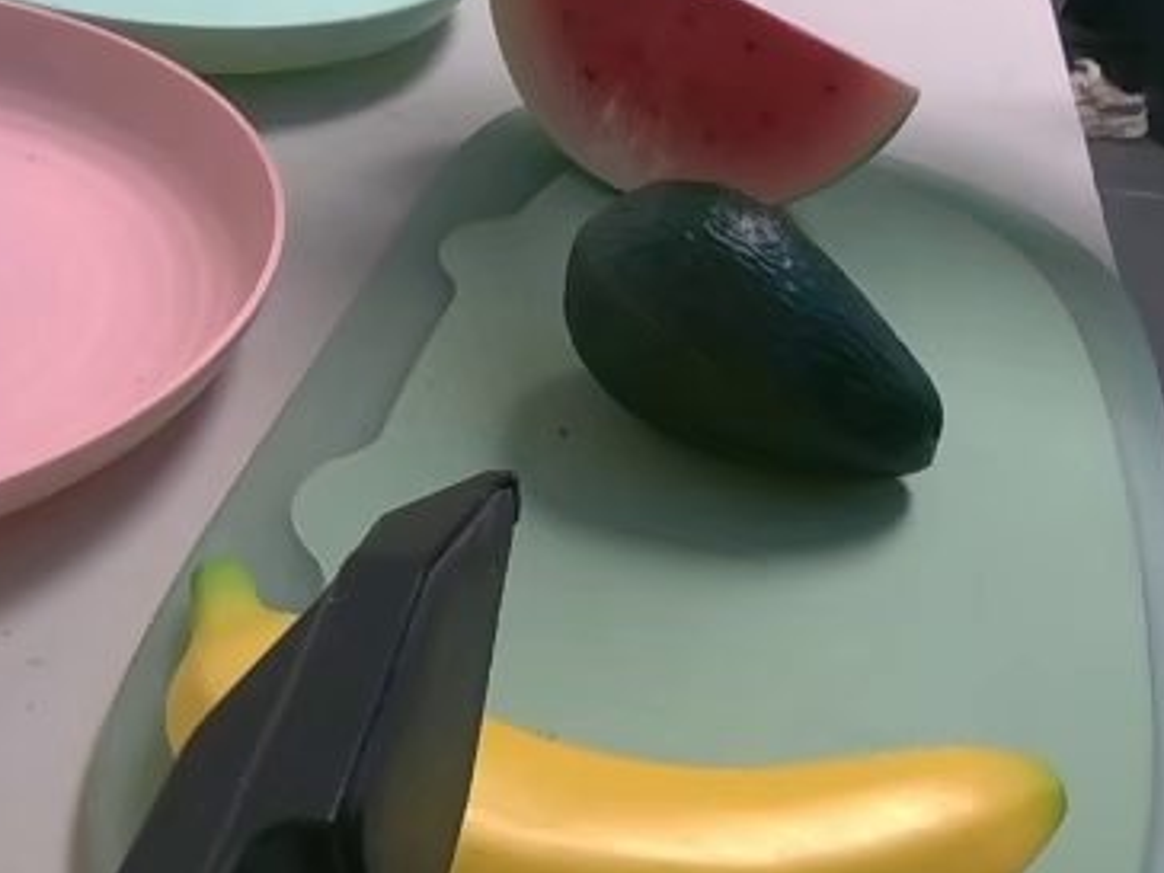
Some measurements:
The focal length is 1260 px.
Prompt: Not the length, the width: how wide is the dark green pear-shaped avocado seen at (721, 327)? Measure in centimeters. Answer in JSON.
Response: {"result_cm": 5.2}

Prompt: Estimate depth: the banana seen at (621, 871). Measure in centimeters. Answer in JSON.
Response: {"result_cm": 18.2}

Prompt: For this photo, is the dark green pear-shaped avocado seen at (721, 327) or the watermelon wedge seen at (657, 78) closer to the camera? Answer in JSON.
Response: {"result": "dark green pear-shaped avocado"}

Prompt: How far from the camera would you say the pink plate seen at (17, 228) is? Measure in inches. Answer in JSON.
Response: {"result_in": 11.5}

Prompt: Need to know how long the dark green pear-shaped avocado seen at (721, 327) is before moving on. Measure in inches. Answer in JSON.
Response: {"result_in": 3.2}

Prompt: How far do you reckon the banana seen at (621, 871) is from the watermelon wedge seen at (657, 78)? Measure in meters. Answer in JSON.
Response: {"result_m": 0.212}

